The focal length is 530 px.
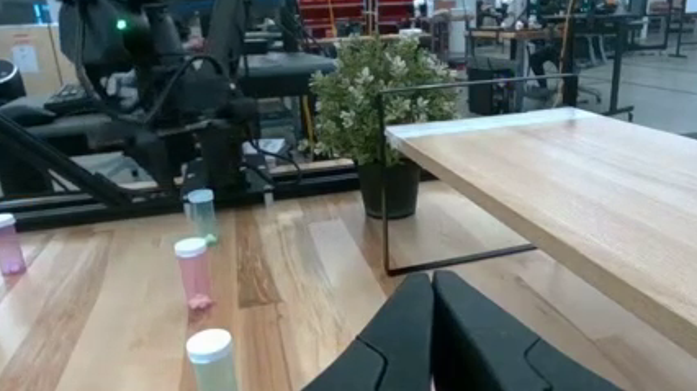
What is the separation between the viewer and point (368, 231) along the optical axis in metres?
0.636

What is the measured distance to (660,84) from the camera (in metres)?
4.200

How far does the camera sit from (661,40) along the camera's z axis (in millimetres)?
4187

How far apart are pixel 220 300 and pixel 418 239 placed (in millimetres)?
228

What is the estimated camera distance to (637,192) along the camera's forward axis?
28.0 cm

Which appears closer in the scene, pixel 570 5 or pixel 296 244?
pixel 296 244

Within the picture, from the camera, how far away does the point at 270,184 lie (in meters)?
0.763

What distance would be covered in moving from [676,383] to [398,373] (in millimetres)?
372

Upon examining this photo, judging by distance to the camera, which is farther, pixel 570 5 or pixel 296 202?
pixel 570 5

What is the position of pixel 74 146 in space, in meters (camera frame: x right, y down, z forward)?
(-0.573, -0.102, 1.151)

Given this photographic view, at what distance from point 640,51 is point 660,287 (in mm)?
4854

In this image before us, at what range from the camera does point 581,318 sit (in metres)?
0.428

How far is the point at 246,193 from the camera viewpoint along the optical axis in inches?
29.49

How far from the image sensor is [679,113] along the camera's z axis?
12.318 feet

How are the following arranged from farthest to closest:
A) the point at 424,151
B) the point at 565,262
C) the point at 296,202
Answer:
the point at 296,202 > the point at 424,151 > the point at 565,262

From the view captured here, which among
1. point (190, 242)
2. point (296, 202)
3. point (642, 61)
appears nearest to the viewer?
point (190, 242)

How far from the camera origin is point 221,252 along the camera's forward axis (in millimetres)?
609

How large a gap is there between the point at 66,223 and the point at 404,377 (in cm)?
76.8

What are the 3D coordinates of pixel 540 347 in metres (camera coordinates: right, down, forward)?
(0.026, 0.020, 0.069)

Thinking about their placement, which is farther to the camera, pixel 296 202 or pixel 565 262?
pixel 296 202

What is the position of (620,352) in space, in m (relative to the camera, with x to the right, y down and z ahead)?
(0.204, 0.118, 0.382)

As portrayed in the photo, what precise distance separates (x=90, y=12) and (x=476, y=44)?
12.841 feet

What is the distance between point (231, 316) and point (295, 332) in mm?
69
